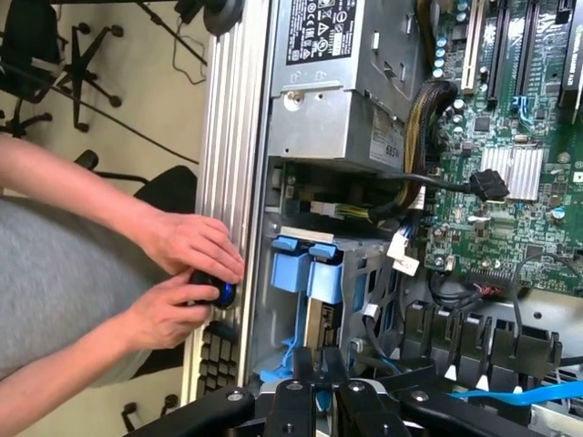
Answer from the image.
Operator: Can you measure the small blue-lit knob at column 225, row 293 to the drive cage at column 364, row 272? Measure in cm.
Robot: Approx. 25cm.
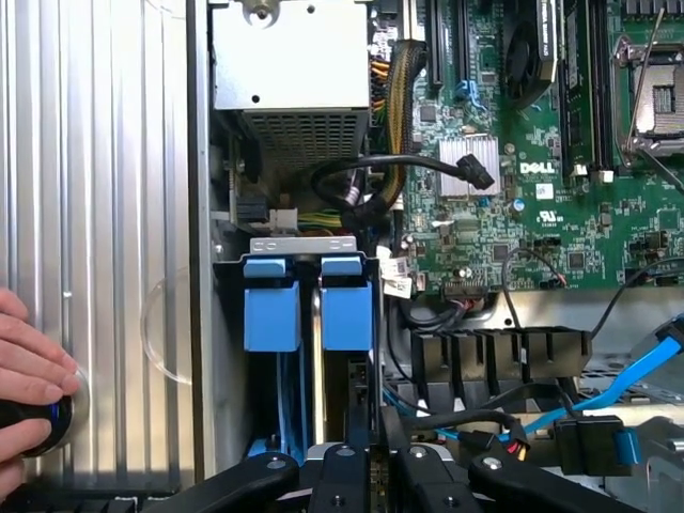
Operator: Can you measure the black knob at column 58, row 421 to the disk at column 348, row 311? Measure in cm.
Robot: Approx. 26cm.
